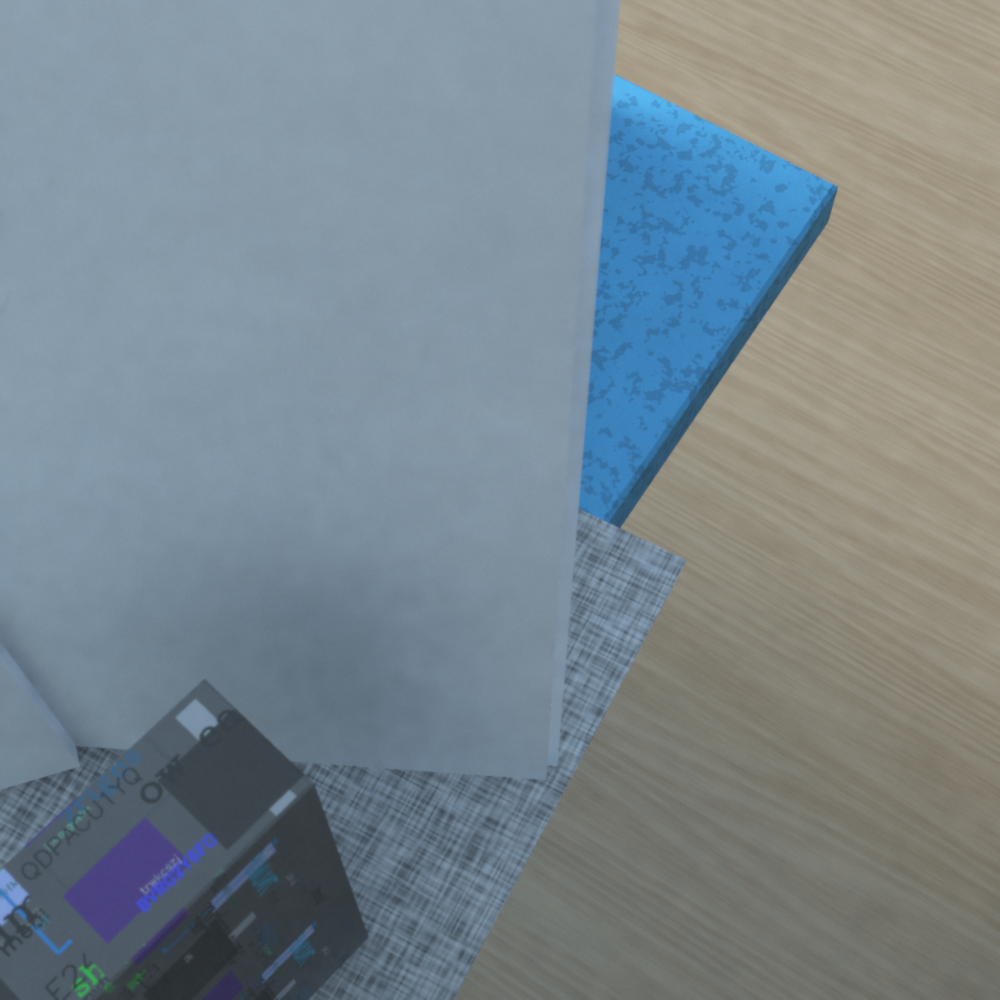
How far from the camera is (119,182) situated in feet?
0.999

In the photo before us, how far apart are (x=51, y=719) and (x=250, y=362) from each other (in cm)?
26.0

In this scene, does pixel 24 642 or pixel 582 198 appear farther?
pixel 24 642

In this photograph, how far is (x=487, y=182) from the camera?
0.972ft

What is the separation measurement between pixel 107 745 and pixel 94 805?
0.197 metres

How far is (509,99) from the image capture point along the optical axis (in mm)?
276

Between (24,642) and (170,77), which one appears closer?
(170,77)

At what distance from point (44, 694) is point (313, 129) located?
327 mm

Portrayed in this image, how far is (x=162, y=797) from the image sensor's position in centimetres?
42.2

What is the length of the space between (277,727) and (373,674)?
69 millimetres

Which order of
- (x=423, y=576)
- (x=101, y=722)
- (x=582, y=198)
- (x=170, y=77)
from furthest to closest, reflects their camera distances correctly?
(x=101, y=722) → (x=423, y=576) → (x=582, y=198) → (x=170, y=77)

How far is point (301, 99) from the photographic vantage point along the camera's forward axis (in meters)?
0.280

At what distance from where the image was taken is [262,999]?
52.7 centimetres

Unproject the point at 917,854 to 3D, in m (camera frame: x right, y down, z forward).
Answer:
(0.292, 0.248, 1.222)

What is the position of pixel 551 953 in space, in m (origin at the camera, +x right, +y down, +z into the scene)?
(0.035, 0.309, 1.194)

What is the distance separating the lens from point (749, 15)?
154.5 cm

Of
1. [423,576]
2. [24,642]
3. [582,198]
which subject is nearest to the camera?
[582,198]

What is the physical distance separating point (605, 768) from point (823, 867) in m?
0.166

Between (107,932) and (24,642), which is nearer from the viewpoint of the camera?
(107,932)

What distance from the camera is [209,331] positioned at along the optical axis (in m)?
0.348

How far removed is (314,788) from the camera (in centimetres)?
42.6

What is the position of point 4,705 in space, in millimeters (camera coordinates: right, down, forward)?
(-154, 64, 544)

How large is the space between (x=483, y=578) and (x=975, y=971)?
2.817 ft
